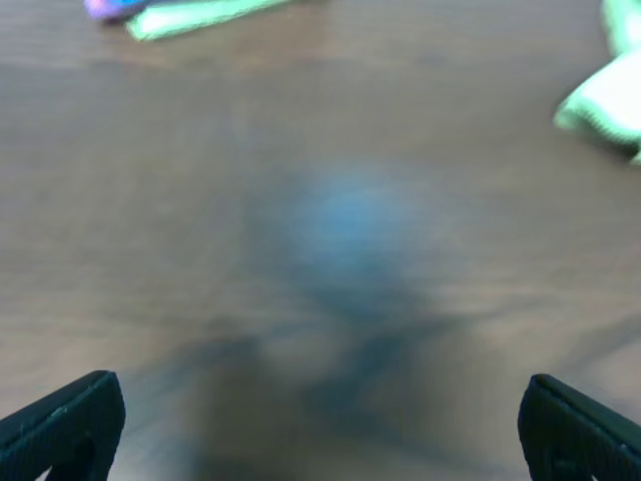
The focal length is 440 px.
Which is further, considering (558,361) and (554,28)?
(554,28)

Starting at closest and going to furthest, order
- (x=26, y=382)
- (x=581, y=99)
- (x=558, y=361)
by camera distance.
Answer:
(x=26, y=382) → (x=558, y=361) → (x=581, y=99)

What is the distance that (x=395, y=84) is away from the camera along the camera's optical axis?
29.3cm

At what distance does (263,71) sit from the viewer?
0.950 feet

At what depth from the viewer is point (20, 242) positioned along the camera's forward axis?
21.7 centimetres

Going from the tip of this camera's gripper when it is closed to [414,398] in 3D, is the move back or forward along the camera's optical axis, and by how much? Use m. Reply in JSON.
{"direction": "forward", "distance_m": 0.099}

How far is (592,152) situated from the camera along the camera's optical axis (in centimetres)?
27.5

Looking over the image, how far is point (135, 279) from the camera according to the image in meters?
0.21

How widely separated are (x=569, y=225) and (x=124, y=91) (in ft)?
0.92

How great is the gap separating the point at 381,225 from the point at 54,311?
0.549ft

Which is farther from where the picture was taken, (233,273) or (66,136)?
(66,136)

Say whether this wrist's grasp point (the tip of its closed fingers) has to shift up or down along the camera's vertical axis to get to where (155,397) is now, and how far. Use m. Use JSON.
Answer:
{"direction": "down", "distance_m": 0.034}

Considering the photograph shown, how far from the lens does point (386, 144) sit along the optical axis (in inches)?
10.47

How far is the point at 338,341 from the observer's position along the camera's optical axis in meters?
0.20

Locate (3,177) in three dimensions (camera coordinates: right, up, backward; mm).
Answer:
(-174, 35, -234)

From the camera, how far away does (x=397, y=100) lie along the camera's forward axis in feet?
0.93

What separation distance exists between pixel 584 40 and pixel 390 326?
0.28m

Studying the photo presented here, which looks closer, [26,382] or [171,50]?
[26,382]

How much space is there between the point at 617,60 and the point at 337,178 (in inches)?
8.63

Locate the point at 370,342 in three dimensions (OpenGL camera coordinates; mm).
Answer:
(24, -48, -205)

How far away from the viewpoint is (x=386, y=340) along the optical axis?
0.21 m

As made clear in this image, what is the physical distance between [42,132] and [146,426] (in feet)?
0.60

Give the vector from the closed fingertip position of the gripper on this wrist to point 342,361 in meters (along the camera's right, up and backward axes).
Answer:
(0.012, -0.022, -0.105)

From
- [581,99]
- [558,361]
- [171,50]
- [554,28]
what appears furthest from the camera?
[554,28]

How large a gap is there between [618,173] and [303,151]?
196mm

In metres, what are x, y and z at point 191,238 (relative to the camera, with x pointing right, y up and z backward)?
(-0.067, 0.001, -0.225)

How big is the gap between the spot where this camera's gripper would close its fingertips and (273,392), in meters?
0.10
